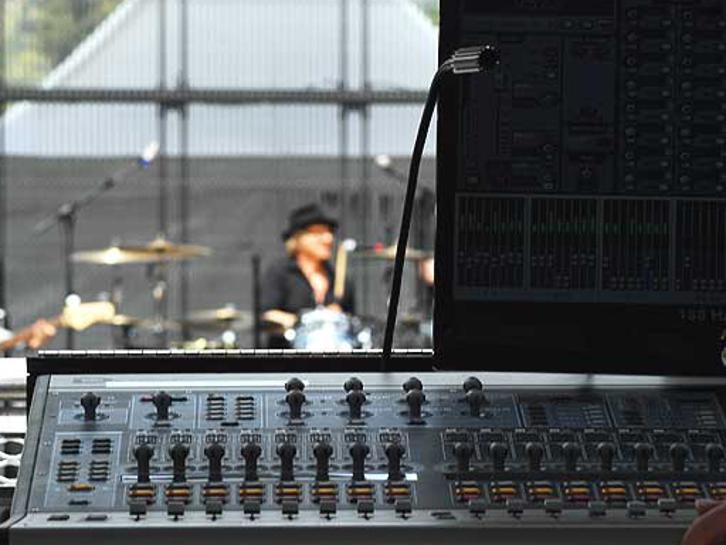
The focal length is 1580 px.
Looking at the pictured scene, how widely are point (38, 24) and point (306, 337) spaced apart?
16.6ft

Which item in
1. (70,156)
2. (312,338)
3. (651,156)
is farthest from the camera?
(70,156)

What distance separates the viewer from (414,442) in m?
1.28

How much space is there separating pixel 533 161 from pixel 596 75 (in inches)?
3.7

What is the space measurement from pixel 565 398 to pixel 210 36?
11006 mm

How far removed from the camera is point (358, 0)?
1230 cm

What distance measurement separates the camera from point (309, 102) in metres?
12.0

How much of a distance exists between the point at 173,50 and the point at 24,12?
3.84 ft

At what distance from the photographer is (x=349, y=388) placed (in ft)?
4.42

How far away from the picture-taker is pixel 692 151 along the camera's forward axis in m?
1.43

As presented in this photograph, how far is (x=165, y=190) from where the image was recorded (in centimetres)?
1212

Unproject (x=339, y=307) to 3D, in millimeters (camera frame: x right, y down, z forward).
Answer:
(-133, 197, 8968)

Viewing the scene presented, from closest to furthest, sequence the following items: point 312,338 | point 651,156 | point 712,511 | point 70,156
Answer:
point 712,511 → point 651,156 → point 312,338 → point 70,156

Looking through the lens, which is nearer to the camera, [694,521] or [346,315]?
[694,521]

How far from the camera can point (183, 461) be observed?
1222 mm

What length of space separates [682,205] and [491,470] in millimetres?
336

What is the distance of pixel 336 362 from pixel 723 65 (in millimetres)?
439

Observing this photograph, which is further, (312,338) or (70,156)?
(70,156)

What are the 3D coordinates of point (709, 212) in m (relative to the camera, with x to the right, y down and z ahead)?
(0.31, -0.05, 1.43)

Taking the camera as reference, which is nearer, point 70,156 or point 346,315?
point 346,315

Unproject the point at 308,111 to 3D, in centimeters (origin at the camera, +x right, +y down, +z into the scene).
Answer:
(-42, -123, 1201)

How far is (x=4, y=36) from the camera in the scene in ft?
39.1

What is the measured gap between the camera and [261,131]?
12.1m
